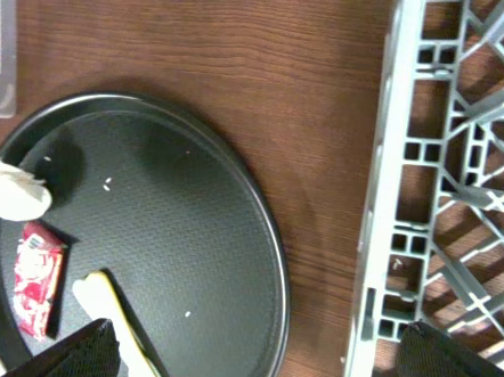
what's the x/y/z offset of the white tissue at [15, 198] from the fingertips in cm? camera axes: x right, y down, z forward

(-23.5, -4.0, 26.0)

